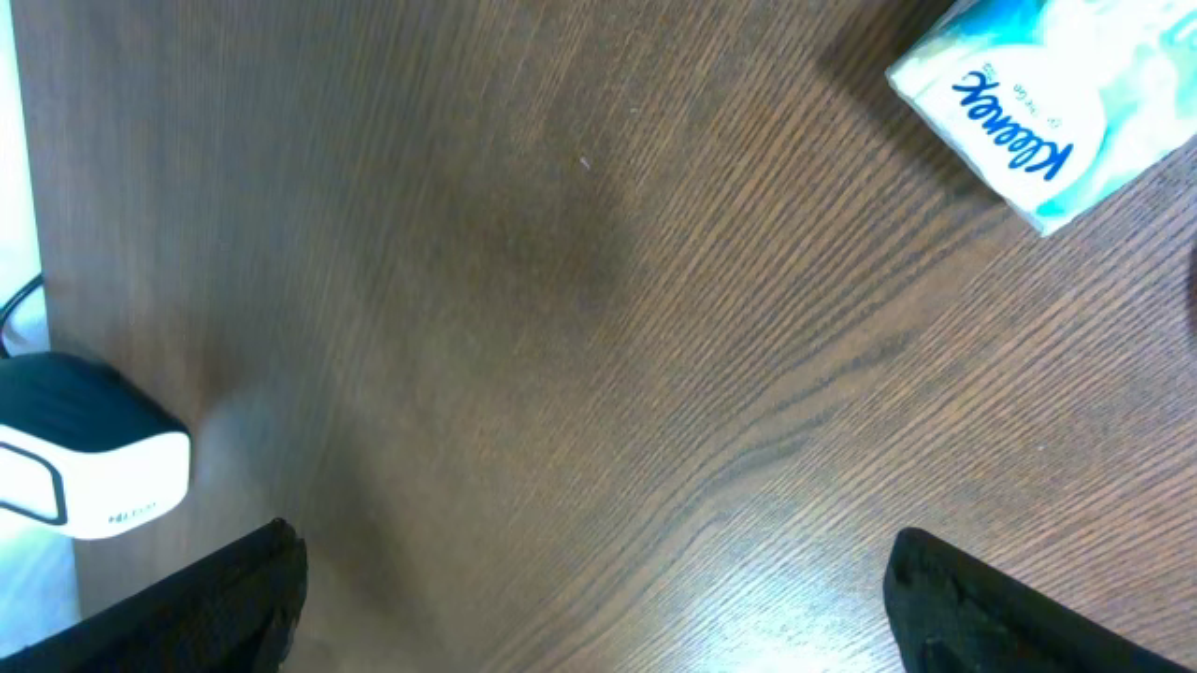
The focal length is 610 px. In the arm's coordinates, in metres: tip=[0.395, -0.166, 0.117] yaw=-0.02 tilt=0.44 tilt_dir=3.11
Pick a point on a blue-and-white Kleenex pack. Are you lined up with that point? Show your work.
Blue-and-white Kleenex pack: at (1050, 83)
Going straight down, the gripper lands at: (756, 301)
Error right in the picture ≈ 0.057 m
Error up in the picture ≈ 0.067 m
Picture right, in the arm's axes = (cos(yaw), sin(yaw)) = (cos(-0.02), sin(-0.02)) = (1.000, -0.020)
Picture up, in the arm's axes = (-sin(yaw), cos(yaw)) = (0.020, 1.000)
Move = error right * picture right + error up * picture up = 0.057 * (1.000, -0.020) + 0.067 * (0.020, 1.000) = (0.058, 0.066) m
New position = tip + move = (0.395, -0.166) + (0.058, 0.066) = (0.453, -0.100) m
Length of the move = sqrt(0.058^2 + 0.066^2) = 0.088 m
Lined up (within 0.02 m)? 0.088 >= 0.02, so no
